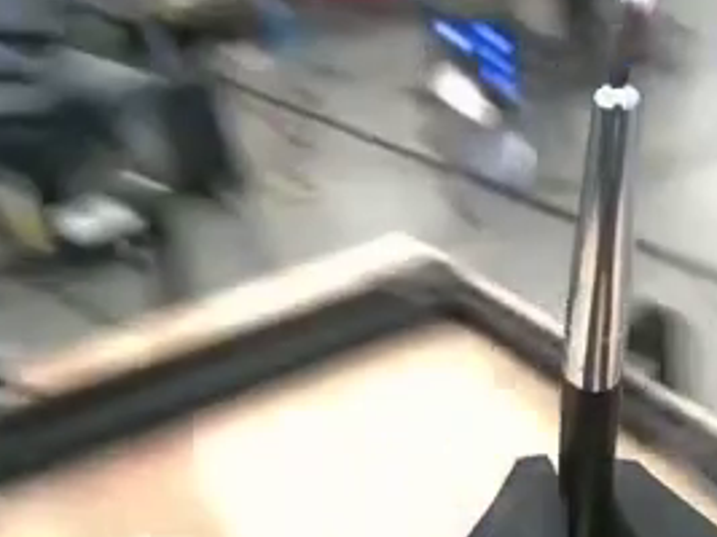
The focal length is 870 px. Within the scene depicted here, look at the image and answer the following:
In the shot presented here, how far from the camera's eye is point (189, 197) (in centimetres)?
420.2

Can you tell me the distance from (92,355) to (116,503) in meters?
0.188

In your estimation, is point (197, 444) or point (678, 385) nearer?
point (678, 385)

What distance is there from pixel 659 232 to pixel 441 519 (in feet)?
8.538

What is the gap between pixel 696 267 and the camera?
250.5cm

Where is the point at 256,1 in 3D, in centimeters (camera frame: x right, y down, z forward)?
(-53.1, -146.0, 507.3)

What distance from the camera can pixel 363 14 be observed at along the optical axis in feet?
16.389

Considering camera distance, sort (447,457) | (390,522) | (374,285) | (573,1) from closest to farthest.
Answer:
(390,522) → (447,457) → (374,285) → (573,1)

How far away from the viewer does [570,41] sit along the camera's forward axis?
4.638m

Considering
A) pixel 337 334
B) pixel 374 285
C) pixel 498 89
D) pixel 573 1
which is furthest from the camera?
pixel 573 1

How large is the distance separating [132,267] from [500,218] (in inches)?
53.24

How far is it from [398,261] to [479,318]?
118mm

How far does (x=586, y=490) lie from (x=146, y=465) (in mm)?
454

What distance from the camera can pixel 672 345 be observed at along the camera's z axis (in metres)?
0.475

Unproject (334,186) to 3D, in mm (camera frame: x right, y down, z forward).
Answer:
(-89, -359, 4003)

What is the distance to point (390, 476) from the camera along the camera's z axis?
0.446 m

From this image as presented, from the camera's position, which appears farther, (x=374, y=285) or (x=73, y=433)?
(x=374, y=285)

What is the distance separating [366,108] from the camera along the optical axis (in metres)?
4.910

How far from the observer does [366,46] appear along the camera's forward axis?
5.222 metres

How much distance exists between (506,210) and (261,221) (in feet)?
3.434

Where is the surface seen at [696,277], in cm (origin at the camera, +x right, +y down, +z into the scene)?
(98.5, 2.4, 243.0)

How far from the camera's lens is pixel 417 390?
0.522 m

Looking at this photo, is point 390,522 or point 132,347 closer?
point 390,522
